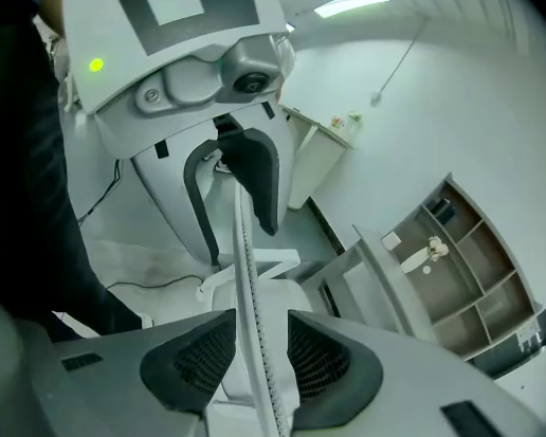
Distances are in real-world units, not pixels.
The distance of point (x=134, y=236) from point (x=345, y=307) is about 132.1 centimeters.
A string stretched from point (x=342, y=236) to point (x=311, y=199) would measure 57.0 centimeters.
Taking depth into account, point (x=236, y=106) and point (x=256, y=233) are 94.9 centimeters apart.
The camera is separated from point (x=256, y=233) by 103.3 centimeters.
